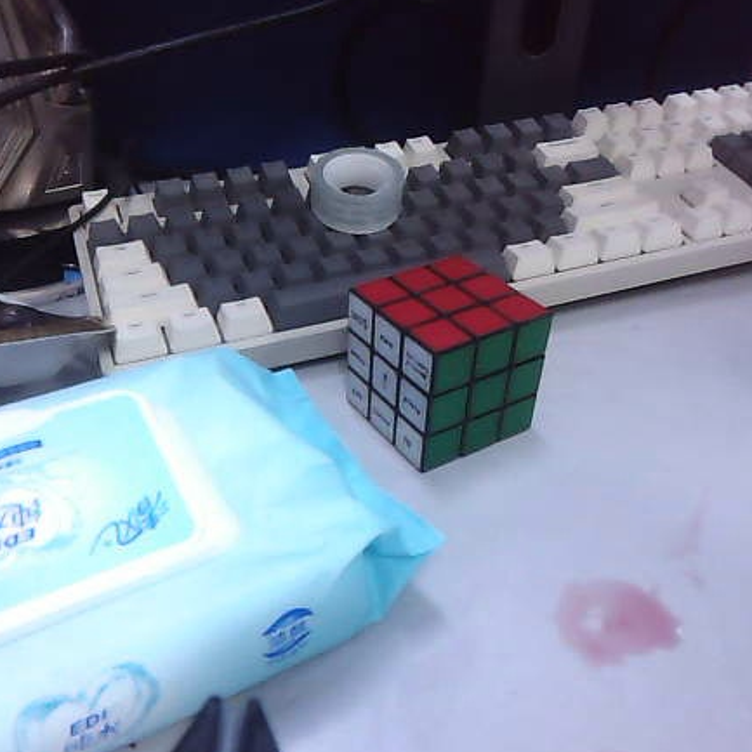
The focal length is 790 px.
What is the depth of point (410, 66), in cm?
54.2
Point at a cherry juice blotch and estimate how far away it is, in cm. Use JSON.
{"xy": [619, 619], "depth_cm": 25.4}
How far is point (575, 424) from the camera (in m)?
0.33
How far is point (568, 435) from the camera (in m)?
0.33
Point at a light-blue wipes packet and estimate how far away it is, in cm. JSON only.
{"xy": [35, 563], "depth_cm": 20.6}
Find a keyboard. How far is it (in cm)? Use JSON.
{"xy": [487, 216], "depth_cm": 39.8}
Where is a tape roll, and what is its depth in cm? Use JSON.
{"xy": [356, 191], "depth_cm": 41.1}
